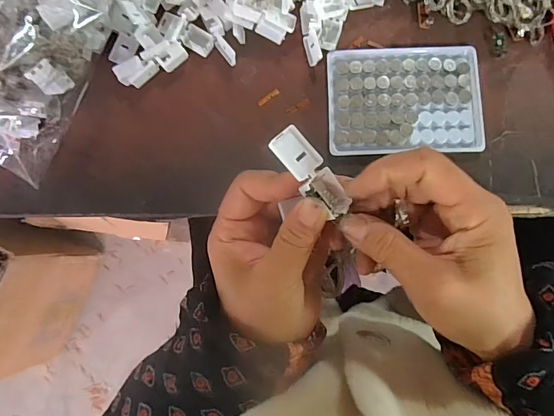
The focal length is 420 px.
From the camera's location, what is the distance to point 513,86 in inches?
13.39

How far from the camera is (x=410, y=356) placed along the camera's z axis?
280mm

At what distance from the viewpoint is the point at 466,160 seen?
0.34m

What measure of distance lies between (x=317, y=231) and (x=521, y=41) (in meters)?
0.27

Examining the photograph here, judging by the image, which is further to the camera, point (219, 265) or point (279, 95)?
point (279, 95)

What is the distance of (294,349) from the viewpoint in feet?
0.83

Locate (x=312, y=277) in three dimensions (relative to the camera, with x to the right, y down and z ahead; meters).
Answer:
(0.024, 0.045, 0.275)

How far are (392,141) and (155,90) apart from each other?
216 mm

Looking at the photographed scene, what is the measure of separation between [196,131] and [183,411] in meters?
0.22

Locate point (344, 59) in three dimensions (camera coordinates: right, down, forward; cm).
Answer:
(6.1, -13.3, 35.8)

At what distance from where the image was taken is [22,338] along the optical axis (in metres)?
0.92

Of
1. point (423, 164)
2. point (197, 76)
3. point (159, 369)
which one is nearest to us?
point (423, 164)

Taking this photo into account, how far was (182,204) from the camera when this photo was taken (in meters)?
0.37

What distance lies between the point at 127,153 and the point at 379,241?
0.25 m

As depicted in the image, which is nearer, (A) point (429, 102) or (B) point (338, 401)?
(B) point (338, 401)

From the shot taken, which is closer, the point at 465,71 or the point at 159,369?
the point at 159,369

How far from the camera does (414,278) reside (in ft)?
0.69

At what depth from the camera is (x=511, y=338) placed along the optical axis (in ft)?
0.69

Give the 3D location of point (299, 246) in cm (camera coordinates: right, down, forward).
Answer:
(1.3, 2.1, 23.4)

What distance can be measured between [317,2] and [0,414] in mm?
1184

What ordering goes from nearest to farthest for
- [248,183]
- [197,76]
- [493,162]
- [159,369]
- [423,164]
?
[423,164] → [248,183] → [159,369] → [493,162] → [197,76]

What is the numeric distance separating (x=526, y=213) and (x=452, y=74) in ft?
0.43

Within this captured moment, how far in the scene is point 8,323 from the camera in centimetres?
86.8
